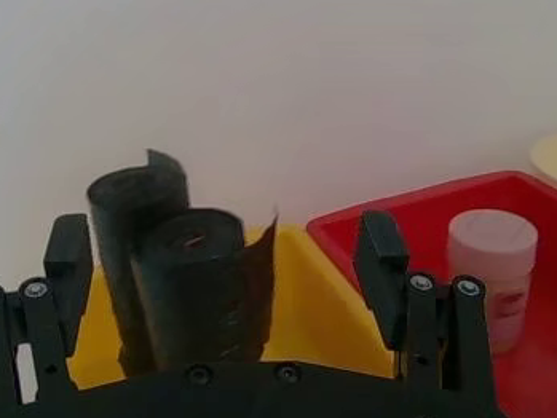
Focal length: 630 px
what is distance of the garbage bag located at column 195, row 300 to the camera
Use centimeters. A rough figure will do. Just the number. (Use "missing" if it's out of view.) 24
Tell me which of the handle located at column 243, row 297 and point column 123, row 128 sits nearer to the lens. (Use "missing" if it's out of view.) missing
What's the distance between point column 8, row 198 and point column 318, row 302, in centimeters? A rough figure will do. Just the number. 24
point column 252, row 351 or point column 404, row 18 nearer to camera point column 252, row 351
